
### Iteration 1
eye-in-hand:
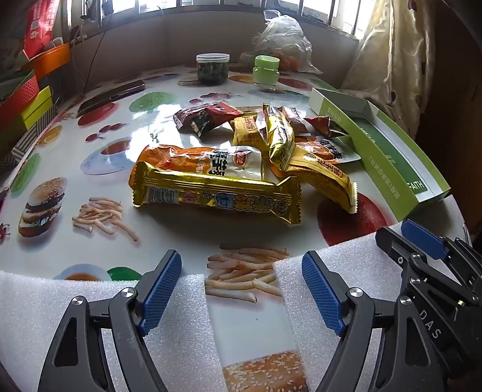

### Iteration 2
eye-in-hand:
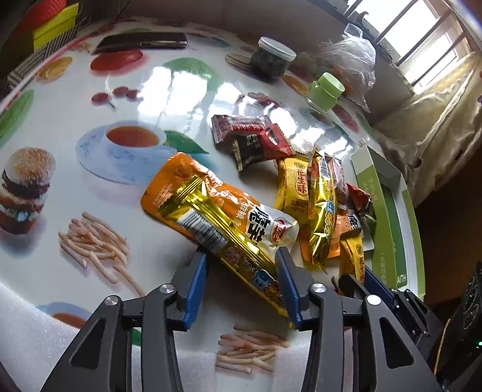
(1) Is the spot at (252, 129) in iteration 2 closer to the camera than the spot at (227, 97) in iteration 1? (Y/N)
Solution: Y

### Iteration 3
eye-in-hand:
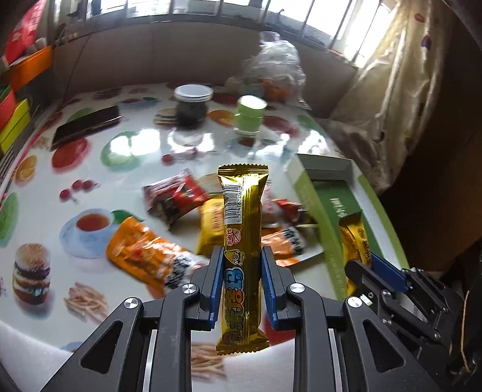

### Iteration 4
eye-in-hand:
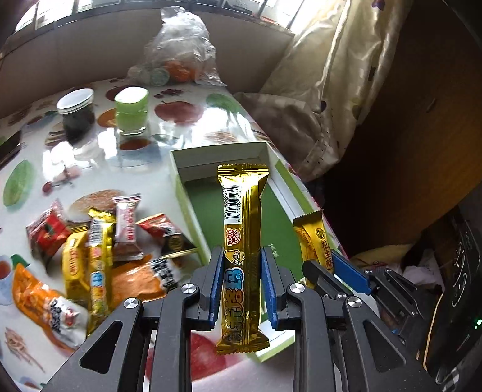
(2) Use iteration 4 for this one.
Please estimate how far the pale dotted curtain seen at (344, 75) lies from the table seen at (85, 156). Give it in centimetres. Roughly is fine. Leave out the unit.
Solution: 68
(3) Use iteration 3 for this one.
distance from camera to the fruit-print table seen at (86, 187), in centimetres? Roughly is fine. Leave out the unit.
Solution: 21

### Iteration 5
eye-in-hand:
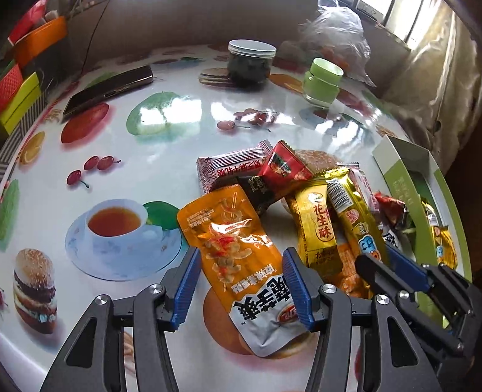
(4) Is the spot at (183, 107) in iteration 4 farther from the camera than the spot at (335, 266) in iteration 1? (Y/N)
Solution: Y
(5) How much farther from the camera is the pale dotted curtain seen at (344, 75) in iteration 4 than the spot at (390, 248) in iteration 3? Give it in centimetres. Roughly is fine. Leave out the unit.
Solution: 20
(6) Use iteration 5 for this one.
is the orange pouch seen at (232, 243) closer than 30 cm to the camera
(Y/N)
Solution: Y
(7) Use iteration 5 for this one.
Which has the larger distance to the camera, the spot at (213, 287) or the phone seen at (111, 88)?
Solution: phone seen at (111, 88)
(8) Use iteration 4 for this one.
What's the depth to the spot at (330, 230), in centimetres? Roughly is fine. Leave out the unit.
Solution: 27
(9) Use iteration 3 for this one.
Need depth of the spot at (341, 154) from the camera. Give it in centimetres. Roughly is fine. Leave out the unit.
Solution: 40
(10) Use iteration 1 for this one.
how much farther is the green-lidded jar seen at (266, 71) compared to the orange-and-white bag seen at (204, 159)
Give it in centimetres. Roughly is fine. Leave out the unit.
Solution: 15
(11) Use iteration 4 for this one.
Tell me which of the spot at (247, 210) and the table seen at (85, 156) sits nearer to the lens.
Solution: spot at (247, 210)
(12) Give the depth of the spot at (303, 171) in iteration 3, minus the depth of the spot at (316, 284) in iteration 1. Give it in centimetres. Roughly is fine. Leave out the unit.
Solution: 17
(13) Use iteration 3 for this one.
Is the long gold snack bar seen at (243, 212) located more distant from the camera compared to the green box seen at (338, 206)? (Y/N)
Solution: N
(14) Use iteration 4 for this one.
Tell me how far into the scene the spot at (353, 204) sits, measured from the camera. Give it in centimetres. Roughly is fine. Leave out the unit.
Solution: 84
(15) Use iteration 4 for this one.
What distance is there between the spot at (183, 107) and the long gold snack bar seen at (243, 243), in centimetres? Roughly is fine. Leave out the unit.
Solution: 33
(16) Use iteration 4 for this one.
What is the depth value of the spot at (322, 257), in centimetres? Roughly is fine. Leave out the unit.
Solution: 15
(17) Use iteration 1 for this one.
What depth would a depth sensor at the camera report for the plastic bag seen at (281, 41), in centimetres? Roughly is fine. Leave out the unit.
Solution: 40
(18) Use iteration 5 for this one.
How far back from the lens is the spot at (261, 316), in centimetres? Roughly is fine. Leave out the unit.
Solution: 10
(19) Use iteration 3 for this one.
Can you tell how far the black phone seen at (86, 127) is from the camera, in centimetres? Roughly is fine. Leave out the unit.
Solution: 27
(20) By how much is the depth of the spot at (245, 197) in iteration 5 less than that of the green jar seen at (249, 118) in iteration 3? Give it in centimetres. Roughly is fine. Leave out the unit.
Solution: 19
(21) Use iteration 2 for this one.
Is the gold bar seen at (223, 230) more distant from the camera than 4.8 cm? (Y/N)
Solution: Y
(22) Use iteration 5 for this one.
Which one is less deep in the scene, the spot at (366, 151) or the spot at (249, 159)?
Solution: spot at (249, 159)
